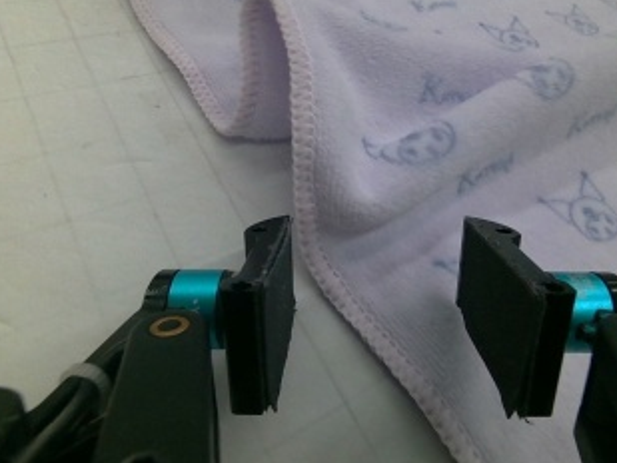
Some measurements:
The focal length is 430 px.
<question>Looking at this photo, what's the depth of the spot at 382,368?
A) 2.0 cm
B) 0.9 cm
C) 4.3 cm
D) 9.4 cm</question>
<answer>D) 9.4 cm</answer>
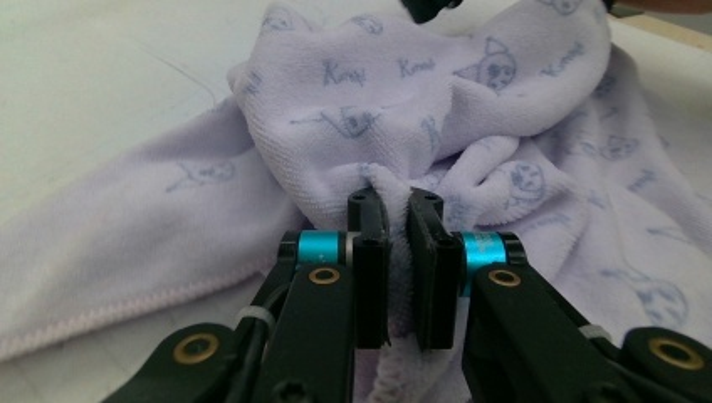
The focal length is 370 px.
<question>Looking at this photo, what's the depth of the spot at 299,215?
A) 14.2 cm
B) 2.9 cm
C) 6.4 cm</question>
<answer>A) 14.2 cm</answer>
